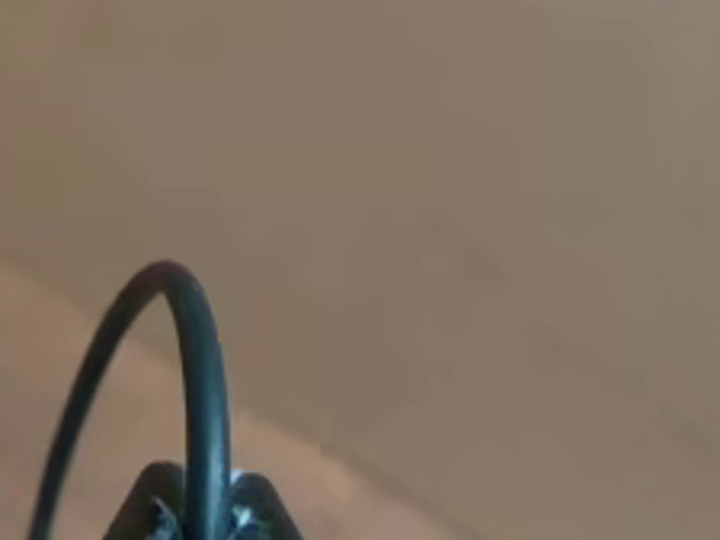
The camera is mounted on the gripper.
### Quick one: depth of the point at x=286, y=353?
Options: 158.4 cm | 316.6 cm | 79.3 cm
79.3 cm

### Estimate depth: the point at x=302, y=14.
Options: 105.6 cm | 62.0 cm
62.0 cm

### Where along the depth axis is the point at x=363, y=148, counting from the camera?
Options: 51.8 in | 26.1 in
26.1 in

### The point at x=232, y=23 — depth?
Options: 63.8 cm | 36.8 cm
63.8 cm

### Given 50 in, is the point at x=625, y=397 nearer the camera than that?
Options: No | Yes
Yes

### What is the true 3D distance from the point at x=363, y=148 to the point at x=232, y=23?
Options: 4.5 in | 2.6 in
4.5 in

